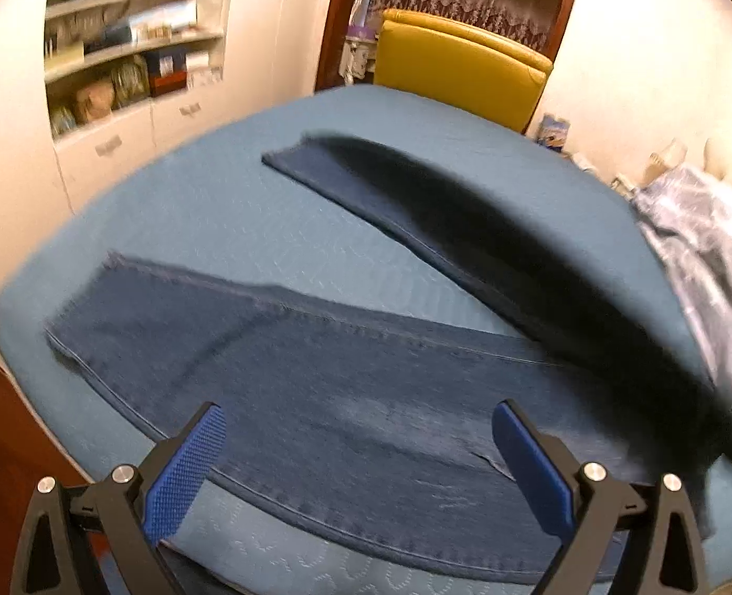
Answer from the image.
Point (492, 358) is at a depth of 324 mm.
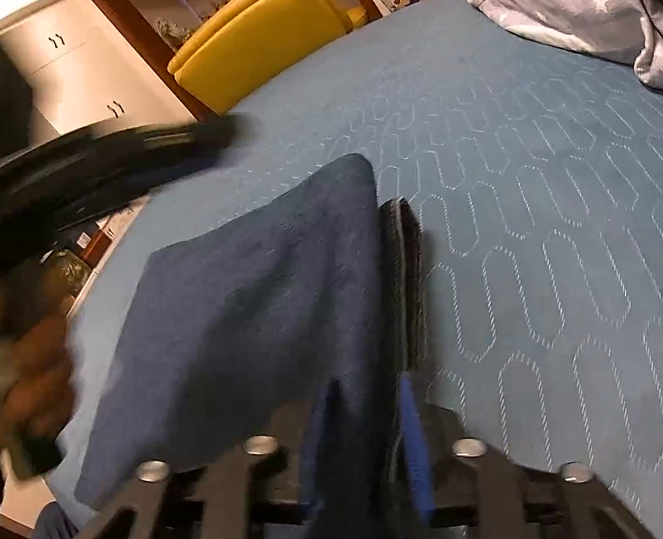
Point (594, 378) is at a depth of 112 mm.
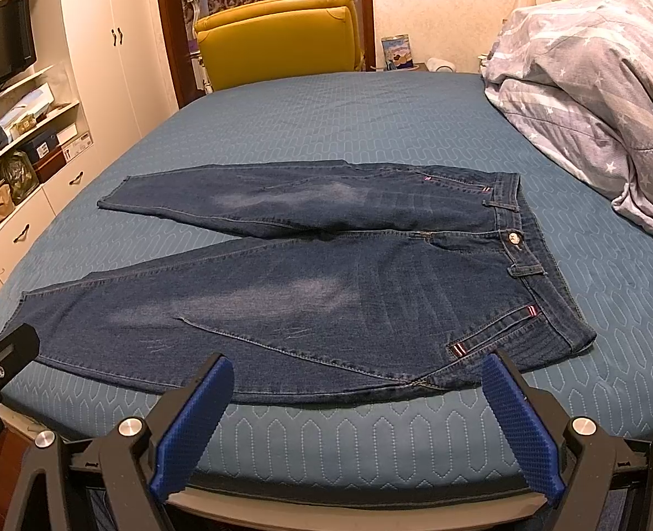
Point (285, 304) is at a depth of 392 mm.
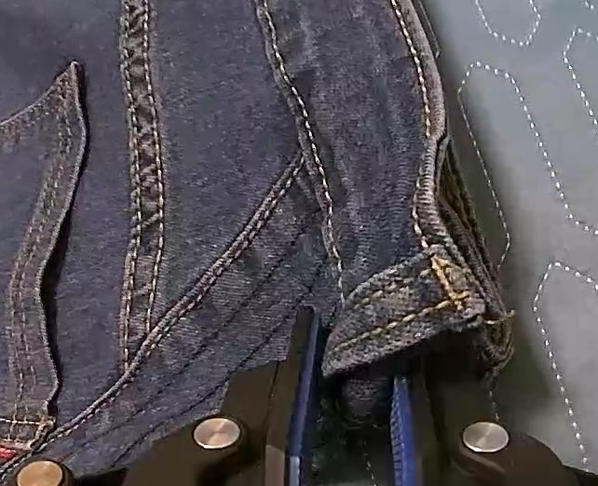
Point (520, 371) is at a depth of 139 mm.
